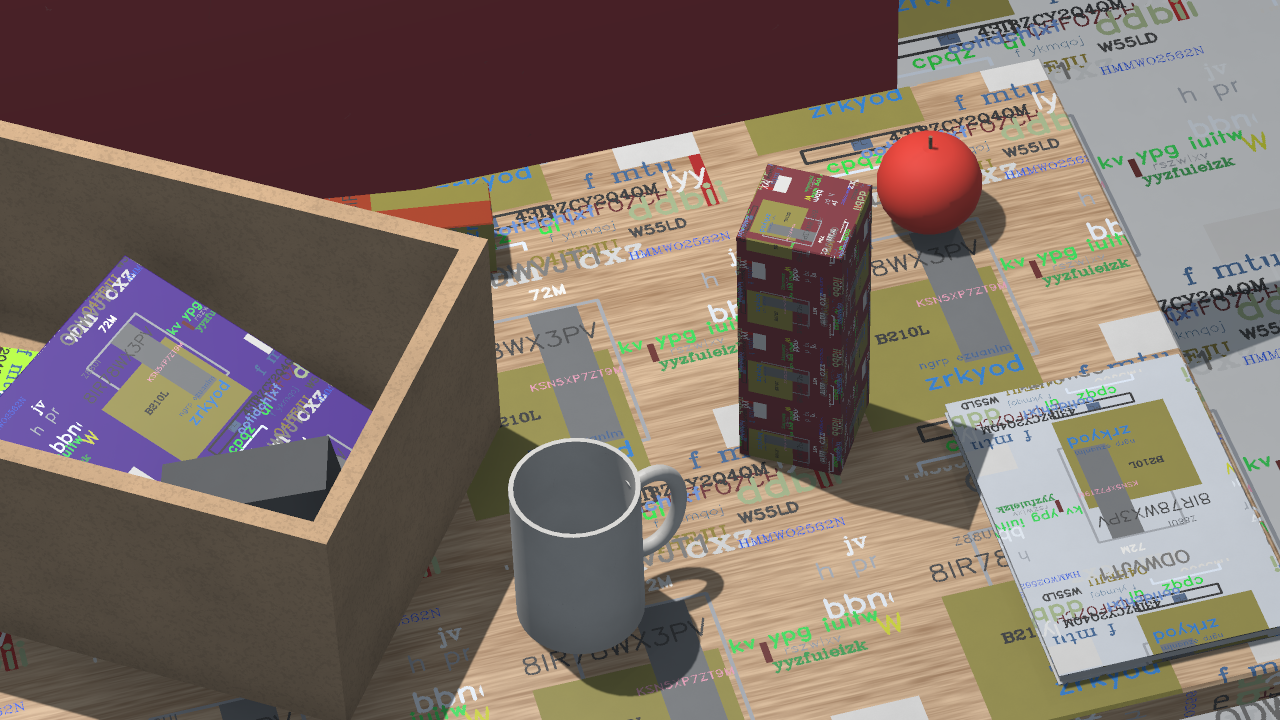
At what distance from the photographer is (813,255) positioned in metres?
2.851

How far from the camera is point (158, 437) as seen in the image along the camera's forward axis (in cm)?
291.0

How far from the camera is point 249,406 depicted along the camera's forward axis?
2929 millimetres

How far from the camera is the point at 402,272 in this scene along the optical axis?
293.4 centimetres

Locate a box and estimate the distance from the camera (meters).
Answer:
(804,318), 2.895 meters

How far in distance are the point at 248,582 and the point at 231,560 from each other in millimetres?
19

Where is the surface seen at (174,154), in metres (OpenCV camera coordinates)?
(-0.352, -0.155, 3.574)

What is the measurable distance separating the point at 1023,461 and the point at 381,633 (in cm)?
42.4

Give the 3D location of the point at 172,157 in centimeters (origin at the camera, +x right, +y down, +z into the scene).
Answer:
(-35.4, -15.3, 357.6)

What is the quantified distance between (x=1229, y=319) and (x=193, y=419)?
4.953 ft

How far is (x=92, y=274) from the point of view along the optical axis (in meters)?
3.044

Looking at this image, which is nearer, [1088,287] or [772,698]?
[772,698]

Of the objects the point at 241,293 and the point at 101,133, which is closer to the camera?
the point at 241,293

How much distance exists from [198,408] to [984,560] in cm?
49.7

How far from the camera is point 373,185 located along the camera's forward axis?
3.654 meters

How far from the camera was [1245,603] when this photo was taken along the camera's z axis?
9.516ft

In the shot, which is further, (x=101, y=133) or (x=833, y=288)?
(x=101, y=133)

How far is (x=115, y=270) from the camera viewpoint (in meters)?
2.969
